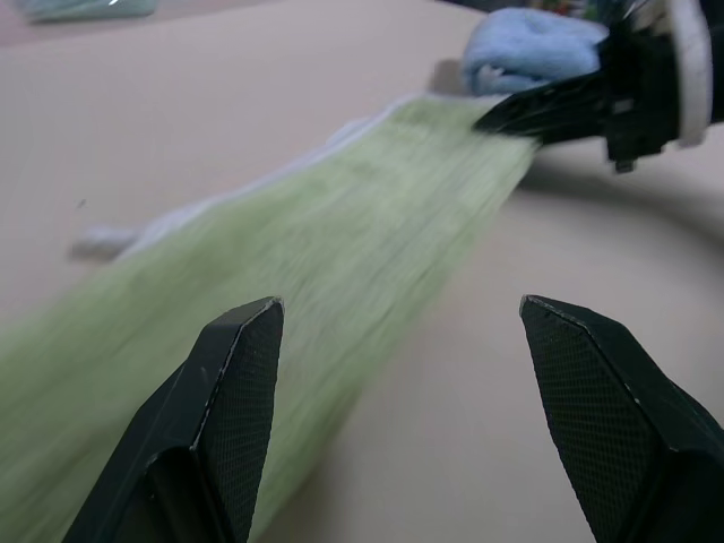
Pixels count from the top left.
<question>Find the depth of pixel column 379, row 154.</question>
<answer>252 millimeters</answer>
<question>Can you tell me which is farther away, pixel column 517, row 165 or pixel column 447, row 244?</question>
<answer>pixel column 517, row 165</answer>
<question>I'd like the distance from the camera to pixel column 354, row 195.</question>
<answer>218 millimeters</answer>
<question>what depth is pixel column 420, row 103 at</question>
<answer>300 millimeters</answer>
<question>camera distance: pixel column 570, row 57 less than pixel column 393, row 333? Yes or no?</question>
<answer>no</answer>
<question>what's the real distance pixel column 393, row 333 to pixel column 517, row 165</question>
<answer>143 millimeters</answer>
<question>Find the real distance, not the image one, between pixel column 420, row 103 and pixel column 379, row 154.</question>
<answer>74 millimeters</answer>
